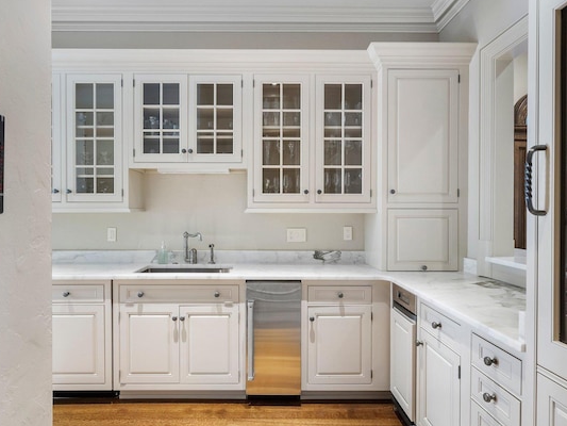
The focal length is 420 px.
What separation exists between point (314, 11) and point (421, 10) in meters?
0.84

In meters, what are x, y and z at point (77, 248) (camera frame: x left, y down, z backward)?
(1.66, 0.29, -3.31)

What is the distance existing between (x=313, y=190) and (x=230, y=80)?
100 centimetres

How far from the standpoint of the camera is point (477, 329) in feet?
5.64

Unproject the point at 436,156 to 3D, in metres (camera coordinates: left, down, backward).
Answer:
(-1.06, -0.39, -2.92)

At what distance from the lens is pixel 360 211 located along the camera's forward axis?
3052 mm

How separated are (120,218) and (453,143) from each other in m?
2.57

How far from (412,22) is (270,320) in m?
2.55

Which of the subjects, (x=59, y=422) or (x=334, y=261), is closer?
(x=59, y=422)

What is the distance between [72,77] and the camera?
2965mm

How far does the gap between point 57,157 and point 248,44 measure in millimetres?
1687

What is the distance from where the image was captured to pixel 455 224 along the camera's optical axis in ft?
9.72

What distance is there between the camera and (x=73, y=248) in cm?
331

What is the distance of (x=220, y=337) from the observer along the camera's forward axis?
2.77m

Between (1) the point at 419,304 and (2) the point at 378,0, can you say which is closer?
(1) the point at 419,304

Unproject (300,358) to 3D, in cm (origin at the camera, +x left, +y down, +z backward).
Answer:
(-11, 97, -278)

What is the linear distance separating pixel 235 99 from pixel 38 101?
2.17m

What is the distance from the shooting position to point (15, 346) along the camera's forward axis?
840 mm

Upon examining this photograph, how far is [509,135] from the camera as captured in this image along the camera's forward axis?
266cm

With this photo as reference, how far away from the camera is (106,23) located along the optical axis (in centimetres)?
330

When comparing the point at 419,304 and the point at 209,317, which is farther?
the point at 209,317

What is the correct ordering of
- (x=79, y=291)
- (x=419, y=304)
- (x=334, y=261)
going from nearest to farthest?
(x=419, y=304) → (x=79, y=291) → (x=334, y=261)

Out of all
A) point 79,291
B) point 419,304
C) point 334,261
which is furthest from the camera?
point 334,261
